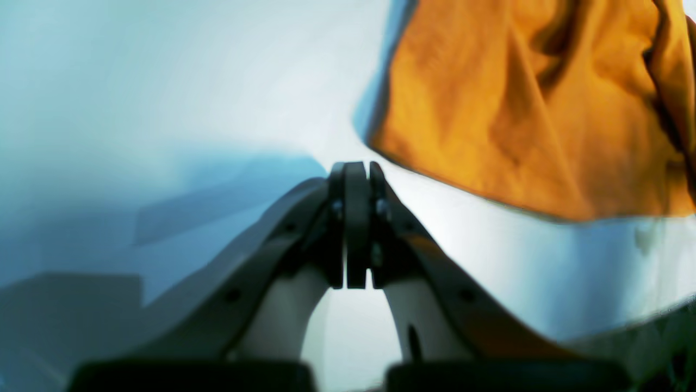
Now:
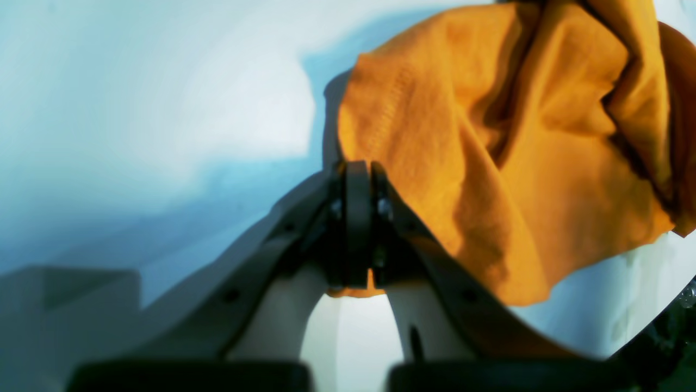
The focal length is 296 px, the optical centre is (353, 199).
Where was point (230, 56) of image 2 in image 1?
out of view
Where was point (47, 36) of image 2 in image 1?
out of view
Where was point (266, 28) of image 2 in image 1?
out of view
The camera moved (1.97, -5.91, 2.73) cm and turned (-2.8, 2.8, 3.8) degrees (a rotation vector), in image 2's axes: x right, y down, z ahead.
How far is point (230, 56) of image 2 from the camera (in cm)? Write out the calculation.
Match in image 1: out of view, so can't triangulate
Depth ≈ 11.1 cm
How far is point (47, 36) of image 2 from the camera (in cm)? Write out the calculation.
Match in image 1: out of view, so can't triangulate
Depth ≈ 8.9 cm
